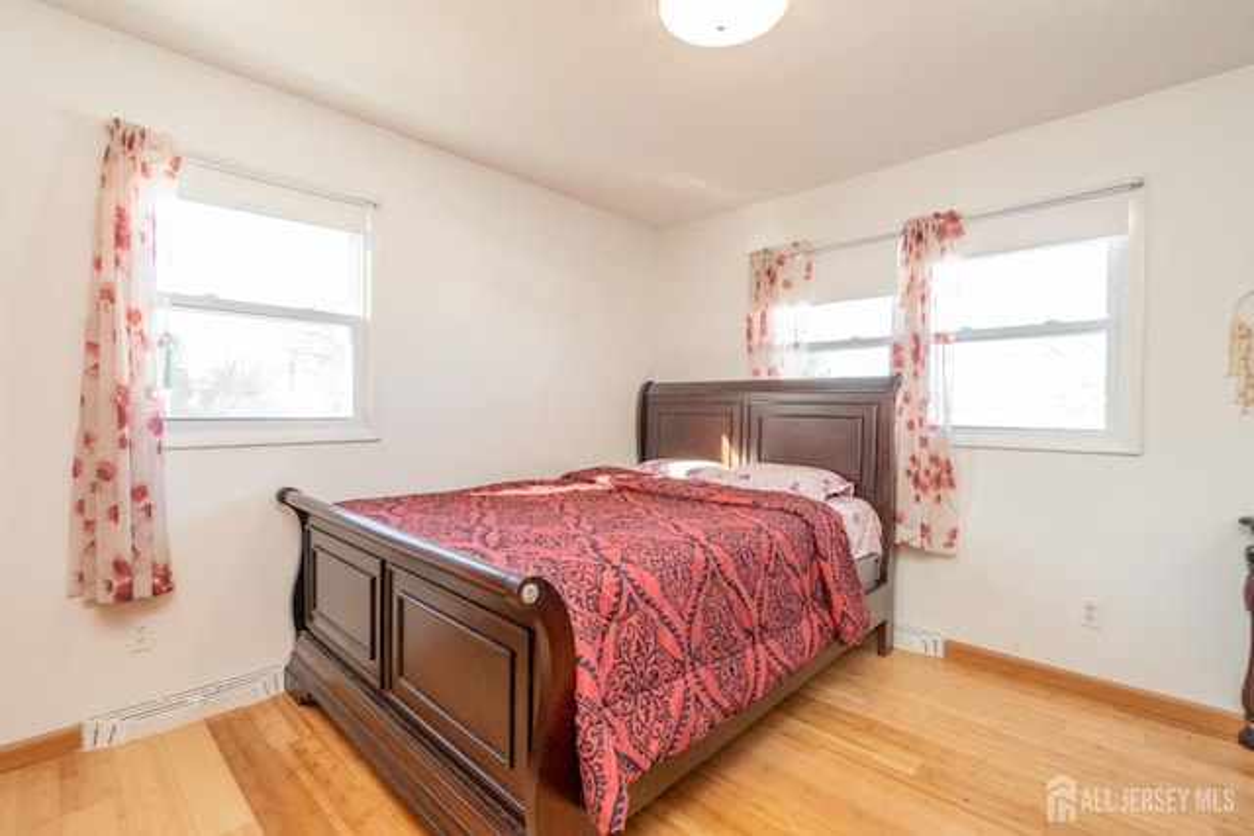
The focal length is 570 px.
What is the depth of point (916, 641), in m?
2.926
